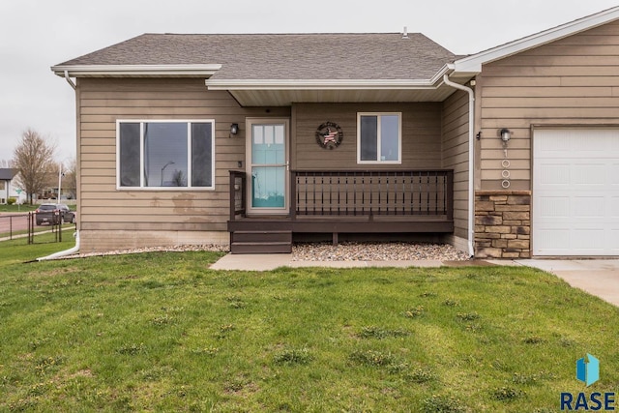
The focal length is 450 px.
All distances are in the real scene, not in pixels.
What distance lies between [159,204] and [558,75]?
7263 millimetres

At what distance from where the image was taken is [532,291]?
15.3 ft

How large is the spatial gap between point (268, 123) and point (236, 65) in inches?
49.1

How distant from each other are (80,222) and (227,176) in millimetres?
3044

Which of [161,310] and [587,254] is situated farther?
[587,254]

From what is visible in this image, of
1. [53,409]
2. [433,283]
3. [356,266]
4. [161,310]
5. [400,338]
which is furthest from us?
[356,266]

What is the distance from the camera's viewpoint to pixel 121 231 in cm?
880

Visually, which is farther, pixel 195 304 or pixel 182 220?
pixel 182 220

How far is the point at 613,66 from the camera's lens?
266 inches

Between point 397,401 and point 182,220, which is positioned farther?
point 182,220

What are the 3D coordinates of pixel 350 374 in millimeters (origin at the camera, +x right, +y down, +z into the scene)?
(253, 1035, 2758)

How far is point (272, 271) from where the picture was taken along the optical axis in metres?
6.02

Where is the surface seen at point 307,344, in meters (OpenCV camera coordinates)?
(-0.02, 1.00, 3.24)

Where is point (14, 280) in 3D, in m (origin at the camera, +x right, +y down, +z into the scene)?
(-3.85, 0.96, 5.84)

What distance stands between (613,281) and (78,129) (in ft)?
29.7

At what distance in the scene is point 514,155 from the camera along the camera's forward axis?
683 cm

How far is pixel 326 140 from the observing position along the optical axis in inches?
336

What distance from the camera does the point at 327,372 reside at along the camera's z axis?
9.12 ft

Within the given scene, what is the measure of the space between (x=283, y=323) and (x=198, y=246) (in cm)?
540

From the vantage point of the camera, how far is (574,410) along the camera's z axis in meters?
2.34

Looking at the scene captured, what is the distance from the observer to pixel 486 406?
7.79 feet

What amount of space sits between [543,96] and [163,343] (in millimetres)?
6405

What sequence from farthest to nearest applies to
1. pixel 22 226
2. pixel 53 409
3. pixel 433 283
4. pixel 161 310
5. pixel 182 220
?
pixel 22 226 > pixel 182 220 > pixel 433 283 > pixel 161 310 > pixel 53 409
